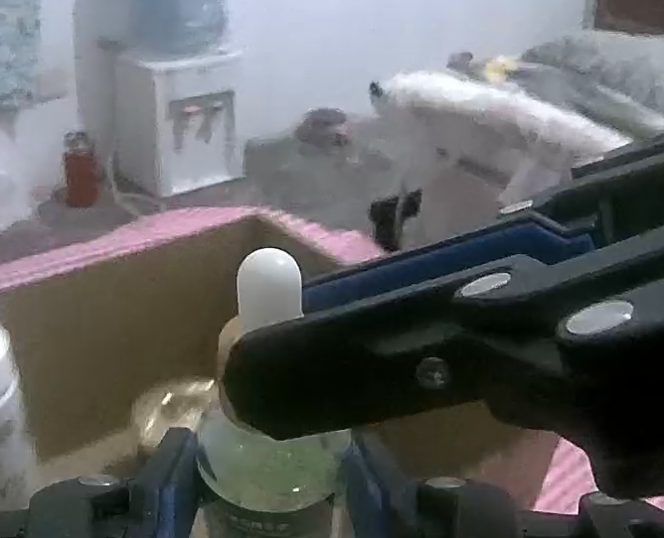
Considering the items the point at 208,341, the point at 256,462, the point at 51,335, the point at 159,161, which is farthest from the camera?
the point at 159,161

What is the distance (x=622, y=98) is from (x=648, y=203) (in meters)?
0.816

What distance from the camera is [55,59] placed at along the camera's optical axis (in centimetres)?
171.3

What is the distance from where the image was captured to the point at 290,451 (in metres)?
0.129

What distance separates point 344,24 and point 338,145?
38.7 cm

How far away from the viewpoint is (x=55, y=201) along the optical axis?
5.802 feet

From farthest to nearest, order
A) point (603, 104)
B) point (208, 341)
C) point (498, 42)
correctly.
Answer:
point (498, 42), point (603, 104), point (208, 341)

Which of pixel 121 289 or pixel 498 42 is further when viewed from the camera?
pixel 498 42

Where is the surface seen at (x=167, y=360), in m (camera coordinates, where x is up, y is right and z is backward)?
(-0.052, -0.092, -0.412)

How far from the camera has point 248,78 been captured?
2064 millimetres

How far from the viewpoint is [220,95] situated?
5.900 feet

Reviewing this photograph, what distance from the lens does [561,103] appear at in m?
0.808

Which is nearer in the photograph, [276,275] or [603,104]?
[276,275]

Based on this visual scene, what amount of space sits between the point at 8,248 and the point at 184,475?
5.214 feet

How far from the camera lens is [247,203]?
1802 mm

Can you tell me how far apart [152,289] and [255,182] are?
5.105ft

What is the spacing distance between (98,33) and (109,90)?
0.153 m

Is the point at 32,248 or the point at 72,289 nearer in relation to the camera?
the point at 72,289

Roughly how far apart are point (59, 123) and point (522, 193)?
1.382 meters

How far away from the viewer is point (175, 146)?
5.831ft

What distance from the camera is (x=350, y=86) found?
2.303 metres

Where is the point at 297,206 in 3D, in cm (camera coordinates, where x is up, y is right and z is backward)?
(15.0, -8.2, -180.4)

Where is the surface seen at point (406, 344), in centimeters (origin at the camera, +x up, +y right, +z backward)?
(-1.0, 1.0, -9.6)
